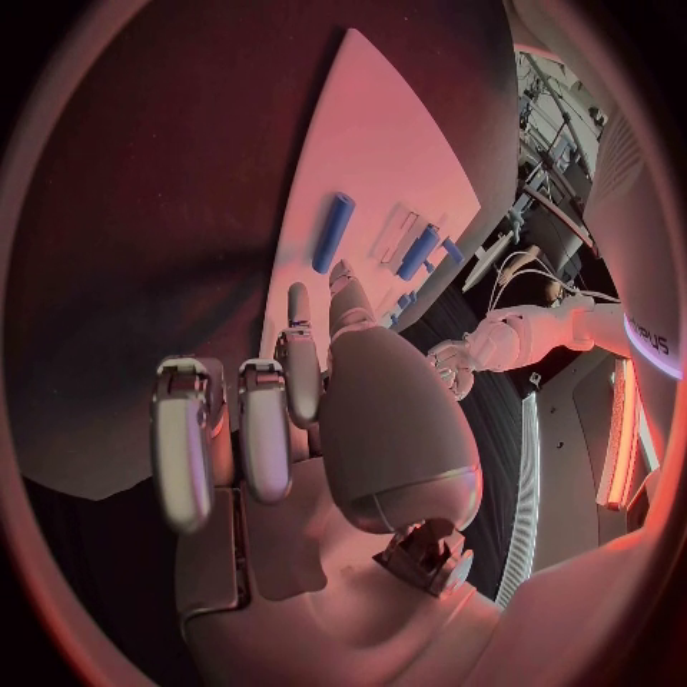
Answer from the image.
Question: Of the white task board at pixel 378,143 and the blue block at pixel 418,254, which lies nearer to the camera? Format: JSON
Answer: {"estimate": "white task board"}

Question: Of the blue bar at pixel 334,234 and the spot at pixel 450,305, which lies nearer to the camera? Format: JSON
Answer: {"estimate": "blue bar at pixel 334,234"}

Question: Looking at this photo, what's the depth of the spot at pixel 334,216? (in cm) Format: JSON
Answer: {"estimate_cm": 11}

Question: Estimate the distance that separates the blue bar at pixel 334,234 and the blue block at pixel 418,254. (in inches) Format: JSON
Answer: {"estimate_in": 5}

